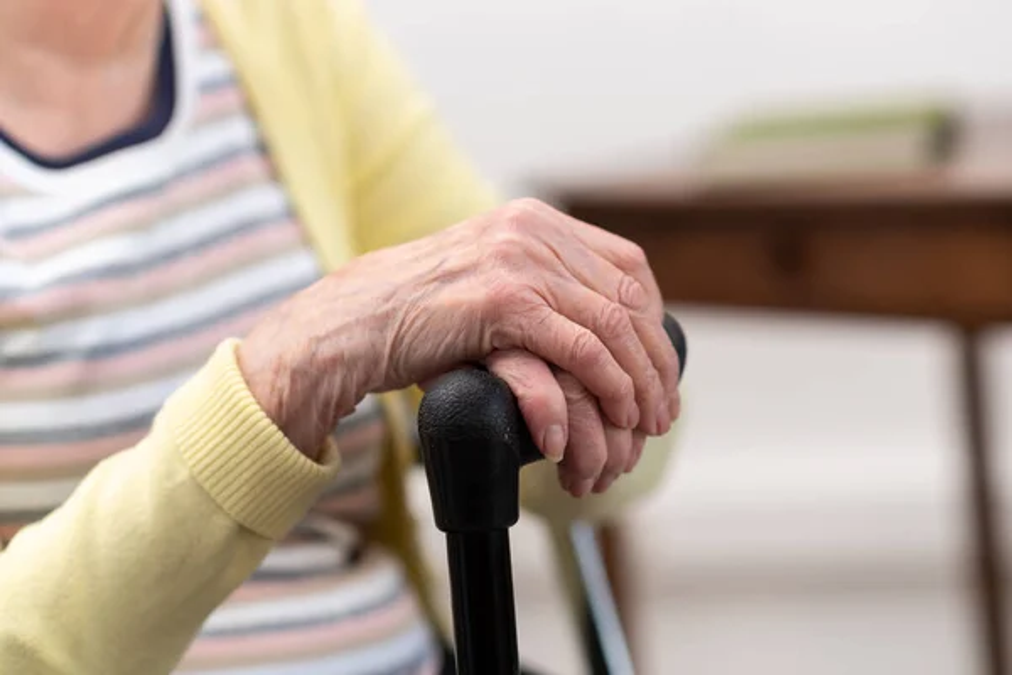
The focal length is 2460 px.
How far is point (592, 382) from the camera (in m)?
0.955
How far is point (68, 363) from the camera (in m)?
1.130
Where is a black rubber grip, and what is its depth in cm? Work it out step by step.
Location: (483, 446)
Edges: (432, 493), (668, 314)
Apparent size = sqrt((668 - 432)^2 + (493 - 314)^2) = 296 px
True size: about 10.5 cm
Distance from the camera = focal length * true size / apparent size = 2460 * 10.5 / 296 = 87.3 cm
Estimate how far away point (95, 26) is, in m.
1.170
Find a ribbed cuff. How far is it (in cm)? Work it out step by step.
Location: (243, 449)
Edges: (189, 382), (299, 518)
Apparent size = sqrt((299 - 189)^2 + (518 - 382)^2) = 175 px
True size: about 7.0 cm
Distance from the camera = focal length * true size / apparent size = 2460 * 7.0 / 175 = 98.4 cm
